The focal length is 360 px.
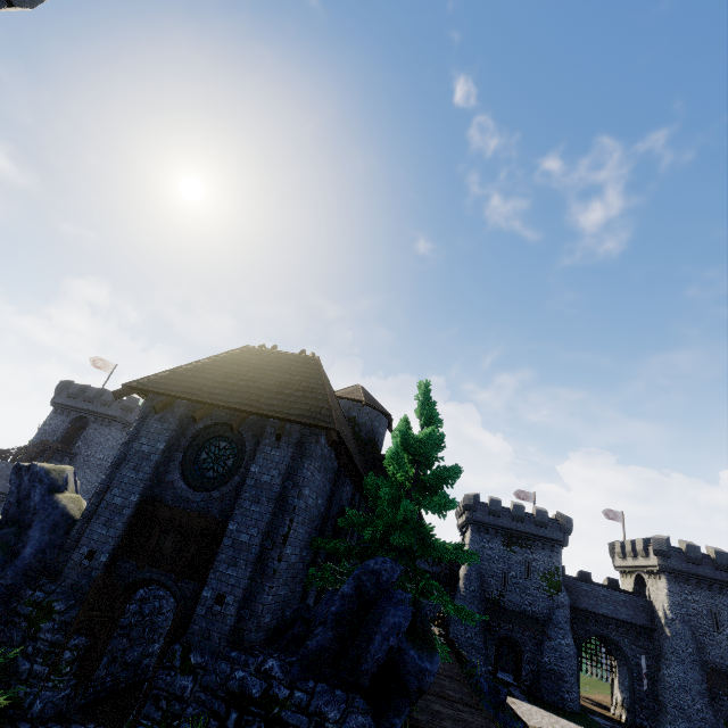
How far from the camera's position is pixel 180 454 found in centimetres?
1078

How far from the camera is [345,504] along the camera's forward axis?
600 inches

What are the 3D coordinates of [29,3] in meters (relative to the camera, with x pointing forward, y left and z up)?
(13.23, 12.17, 13.08)

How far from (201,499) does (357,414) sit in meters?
14.5

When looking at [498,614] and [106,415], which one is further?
[106,415]

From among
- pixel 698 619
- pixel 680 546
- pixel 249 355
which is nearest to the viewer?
pixel 249 355

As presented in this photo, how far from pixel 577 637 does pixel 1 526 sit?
50.4 metres

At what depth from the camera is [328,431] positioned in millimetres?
10047

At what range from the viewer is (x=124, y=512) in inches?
386

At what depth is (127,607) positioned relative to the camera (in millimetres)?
9875

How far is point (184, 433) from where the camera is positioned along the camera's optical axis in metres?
11.0

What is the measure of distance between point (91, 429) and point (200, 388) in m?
41.1

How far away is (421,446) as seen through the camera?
12719 millimetres

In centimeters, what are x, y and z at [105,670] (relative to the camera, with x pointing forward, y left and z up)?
(914, 650, -770)

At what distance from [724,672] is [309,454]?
1958 inches

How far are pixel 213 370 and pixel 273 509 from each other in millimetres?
5480

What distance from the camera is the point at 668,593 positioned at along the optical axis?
37469mm

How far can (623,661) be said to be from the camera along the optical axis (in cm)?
3831

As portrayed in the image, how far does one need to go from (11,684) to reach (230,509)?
530cm

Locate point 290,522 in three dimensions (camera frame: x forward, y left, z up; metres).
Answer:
(9.39, 1.89, -4.09)

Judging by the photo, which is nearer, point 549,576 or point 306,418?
point 306,418

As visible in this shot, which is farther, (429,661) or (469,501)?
(469,501)

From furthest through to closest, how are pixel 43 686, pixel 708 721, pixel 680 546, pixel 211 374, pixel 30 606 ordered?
pixel 680 546 > pixel 708 721 > pixel 211 374 > pixel 30 606 > pixel 43 686
